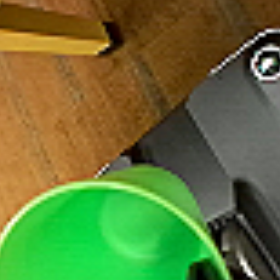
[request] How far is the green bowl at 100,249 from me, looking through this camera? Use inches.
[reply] 6.9 inches
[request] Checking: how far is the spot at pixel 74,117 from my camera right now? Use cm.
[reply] 121.2 centimetres
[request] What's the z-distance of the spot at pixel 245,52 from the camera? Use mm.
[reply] 519 millimetres
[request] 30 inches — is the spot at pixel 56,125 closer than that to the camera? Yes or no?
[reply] no
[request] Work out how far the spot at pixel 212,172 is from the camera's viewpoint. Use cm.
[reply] 61.0 centimetres
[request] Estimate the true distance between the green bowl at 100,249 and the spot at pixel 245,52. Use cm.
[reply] 44.1 centimetres
